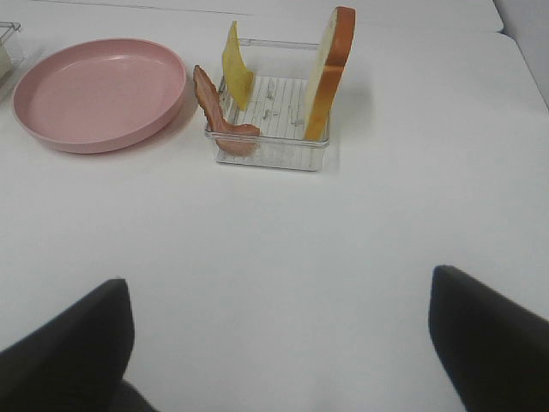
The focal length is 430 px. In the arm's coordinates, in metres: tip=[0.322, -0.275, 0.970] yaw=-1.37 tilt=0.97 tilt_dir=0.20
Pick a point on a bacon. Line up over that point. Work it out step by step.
Bacon: pixel (210, 104)
Going straight down, the gripper lands: below the image
Gap right in the image: about -0.060 m
Gap up in the image: about 0.292 m
Image right, in the arm's axes = (cos(yaw), sin(yaw)) = (cos(-1.37), sin(-1.37)) = (0.199, -0.980)
Image up, in the arm's axes = (-sin(yaw), cos(yaw)) = (0.980, 0.199)
Move = gap right * image right + gap up * image up = -0.060 * (0.199, -0.980) + 0.292 * (0.980, 0.199) = (0.274, 0.117) m
New position = tip + move = (0.322, -0.275) + (0.274, 0.117) = (0.596, -0.158) m
Distance to move = sqrt(0.274^2 + 0.117^2) = 0.298 m
Lined up before the move (within 0.02 m)? 0.298 >= 0.02, so no
